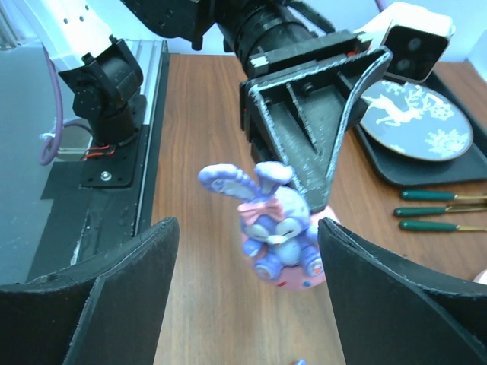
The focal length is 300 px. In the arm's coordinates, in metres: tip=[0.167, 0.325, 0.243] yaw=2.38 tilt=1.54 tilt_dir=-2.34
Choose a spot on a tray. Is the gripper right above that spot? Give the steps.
Tray: pixel (403, 171)
Where the gripper would land: (246, 223)
Offset right in the picture ~ 0.270 m
Offset up in the picture ~ 0.241 m
Picture right, in the arm's axes = (cos(yaw), sin(yaw)) = (cos(2.38), sin(2.38)) = (-0.724, 0.690)
Picture up, in the arm's axes = (-sin(yaw), cos(yaw)) = (-0.690, -0.724)
Move = offset right * picture right + offset up * picture up = 0.270 * (-0.724, 0.690) + 0.241 * (-0.690, -0.724) = (-0.362, 0.012) m
Goal = tip + move = (0.167, 0.325) + (-0.362, 0.012) = (-0.195, 0.337) m
Length of the move = sqrt((-0.362)**2 + 0.012**2) = 0.362 m
Lined up (within 0.02 m)? 0.362 >= 0.02, so no
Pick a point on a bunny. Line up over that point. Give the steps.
Bunny: pixel (275, 213)
Where the gripper would land: (246, 223)
Offset right in the picture ~ 0.012 m
Offset up in the picture ~ 0.000 m
Picture right, in the arm's axes = (cos(yaw), sin(yaw)) = (cos(2.38), sin(2.38)) = (-0.724, 0.690)
Picture up, in the arm's axes = (-sin(yaw), cos(yaw)) = (-0.690, -0.724)
Move = offset right * picture right + offset up * picture up = 0.012 * (-0.724, 0.690) + 0.000 * (-0.690, -0.724) = (-0.009, 0.008) m
Goal = tip + move = (0.167, 0.325) + (-0.009, 0.008) = (0.158, 0.333) m
Length of the move = sqrt((-0.009)**2 + 0.008**2) = 0.012 m
Lined up before moving (within 0.02 m)? 0.012 < 0.02, so yes
